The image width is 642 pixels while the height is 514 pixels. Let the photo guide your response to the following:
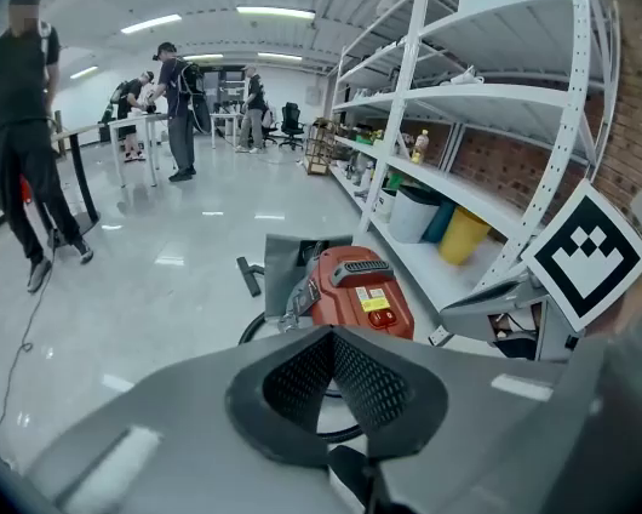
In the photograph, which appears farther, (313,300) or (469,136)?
(469,136)

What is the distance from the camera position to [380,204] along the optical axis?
1140 millimetres

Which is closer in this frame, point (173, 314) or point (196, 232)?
point (173, 314)

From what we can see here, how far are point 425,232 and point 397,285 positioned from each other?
80.7 cm

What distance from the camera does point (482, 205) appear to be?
0.485 metres

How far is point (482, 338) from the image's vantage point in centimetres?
12.5

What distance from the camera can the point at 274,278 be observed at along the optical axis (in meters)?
0.551

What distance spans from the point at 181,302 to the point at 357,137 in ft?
6.741

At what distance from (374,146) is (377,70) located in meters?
0.864

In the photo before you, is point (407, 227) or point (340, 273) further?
point (407, 227)

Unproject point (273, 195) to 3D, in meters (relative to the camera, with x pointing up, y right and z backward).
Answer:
(0.587, -0.468, -1.689)

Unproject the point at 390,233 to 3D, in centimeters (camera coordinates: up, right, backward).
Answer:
(13.8, 41.8, -104.7)

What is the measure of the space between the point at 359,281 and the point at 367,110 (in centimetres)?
230.1

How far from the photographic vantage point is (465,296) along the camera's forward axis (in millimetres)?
712

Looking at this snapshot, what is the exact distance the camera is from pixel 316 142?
98.92 inches

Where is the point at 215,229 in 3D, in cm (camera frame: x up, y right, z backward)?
(17.2, -71.1, -113.2)

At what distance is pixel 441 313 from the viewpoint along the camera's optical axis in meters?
0.183

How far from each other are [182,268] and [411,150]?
193.5 cm

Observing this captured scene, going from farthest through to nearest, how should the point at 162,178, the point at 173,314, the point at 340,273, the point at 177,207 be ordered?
the point at 162,178 > the point at 177,207 > the point at 173,314 > the point at 340,273

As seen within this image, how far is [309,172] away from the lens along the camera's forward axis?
2.471 meters

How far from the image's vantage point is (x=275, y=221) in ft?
4.373

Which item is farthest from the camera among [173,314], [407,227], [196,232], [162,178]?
[162,178]

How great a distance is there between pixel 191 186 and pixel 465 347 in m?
2.506
